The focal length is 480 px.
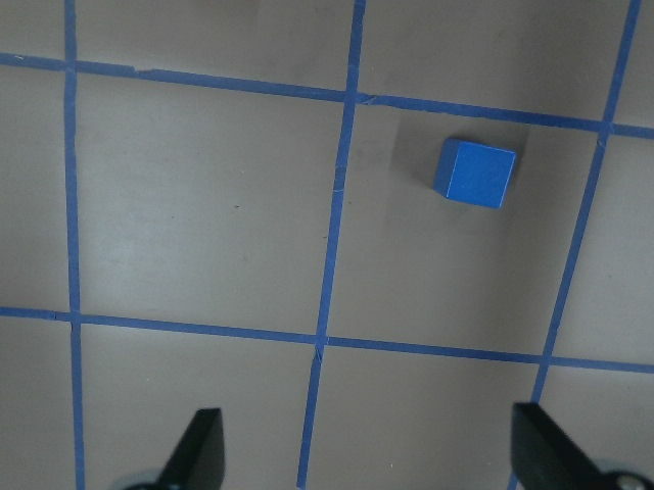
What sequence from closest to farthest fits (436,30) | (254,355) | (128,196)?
1. (436,30)
2. (128,196)
3. (254,355)

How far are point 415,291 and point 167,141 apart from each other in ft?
0.905

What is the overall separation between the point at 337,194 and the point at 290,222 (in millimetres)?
52

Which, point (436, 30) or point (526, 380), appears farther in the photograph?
point (526, 380)

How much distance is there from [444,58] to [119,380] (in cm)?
44.7

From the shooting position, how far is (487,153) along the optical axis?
391 mm

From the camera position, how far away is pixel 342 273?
0.468 meters

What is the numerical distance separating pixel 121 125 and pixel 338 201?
0.208m

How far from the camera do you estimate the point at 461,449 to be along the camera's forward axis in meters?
0.526

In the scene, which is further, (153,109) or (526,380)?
(526,380)

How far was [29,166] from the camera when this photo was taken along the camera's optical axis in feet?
1.422

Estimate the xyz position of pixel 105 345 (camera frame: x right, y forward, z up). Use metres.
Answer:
(-0.227, 0.482, -0.102)

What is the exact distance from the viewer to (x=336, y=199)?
1.473ft

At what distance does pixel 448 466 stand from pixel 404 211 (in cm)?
29.7

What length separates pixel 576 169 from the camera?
1.470 ft

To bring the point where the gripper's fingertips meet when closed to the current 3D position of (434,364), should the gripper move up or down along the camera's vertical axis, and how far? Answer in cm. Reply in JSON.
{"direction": "down", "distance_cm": 6.8}

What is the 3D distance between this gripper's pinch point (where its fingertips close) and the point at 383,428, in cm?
38.6

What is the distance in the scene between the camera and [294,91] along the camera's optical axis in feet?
1.386

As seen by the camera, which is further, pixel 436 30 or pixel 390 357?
pixel 390 357

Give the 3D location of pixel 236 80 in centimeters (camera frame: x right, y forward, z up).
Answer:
(-8.1, 41.8, 14.5)

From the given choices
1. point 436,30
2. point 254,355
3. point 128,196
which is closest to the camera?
point 436,30

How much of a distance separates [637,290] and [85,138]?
55.5 cm

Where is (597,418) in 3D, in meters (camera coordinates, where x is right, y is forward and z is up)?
(0.295, 0.521, -0.191)

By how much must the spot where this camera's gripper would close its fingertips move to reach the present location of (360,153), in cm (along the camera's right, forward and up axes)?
(1.7, 27.8, 14.2)

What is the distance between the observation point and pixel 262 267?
18.30 inches

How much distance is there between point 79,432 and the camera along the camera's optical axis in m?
0.508

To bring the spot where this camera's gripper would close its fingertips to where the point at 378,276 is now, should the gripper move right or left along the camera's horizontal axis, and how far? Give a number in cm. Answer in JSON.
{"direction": "right", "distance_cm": 3.7}
